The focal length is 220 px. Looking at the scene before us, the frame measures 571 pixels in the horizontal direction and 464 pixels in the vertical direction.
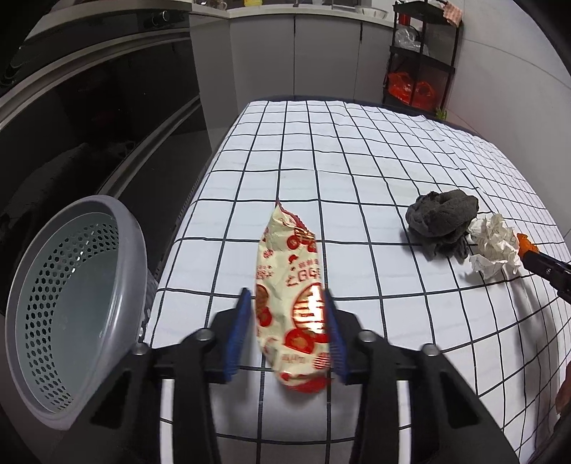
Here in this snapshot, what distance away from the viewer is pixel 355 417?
9.1 centimetres

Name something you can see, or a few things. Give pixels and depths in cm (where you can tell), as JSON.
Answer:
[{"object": "grey basket", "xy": [71, 302]}, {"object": "snack wrapper", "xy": [290, 285], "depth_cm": 11.1}]

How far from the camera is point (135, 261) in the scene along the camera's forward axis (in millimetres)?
138

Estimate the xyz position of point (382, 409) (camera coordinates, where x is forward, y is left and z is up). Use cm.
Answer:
(4.3, -2.7, -4.7)

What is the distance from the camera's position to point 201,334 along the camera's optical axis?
0.076m

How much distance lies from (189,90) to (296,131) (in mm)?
597

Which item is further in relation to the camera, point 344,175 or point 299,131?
point 299,131

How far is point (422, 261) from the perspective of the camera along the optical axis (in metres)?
0.156

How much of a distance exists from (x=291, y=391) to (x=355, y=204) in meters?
0.164

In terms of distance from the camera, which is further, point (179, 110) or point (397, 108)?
point (179, 110)

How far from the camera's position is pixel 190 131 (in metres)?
0.669

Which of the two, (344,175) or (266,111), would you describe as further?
(266,111)

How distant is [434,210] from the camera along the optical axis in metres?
0.136

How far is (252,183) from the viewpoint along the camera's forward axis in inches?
8.49

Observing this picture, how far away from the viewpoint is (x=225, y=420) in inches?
3.57

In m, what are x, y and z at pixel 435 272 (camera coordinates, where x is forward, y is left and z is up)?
(0.150, -0.124, -0.027)

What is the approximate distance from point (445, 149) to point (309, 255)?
357 mm

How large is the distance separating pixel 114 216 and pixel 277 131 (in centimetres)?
24.1
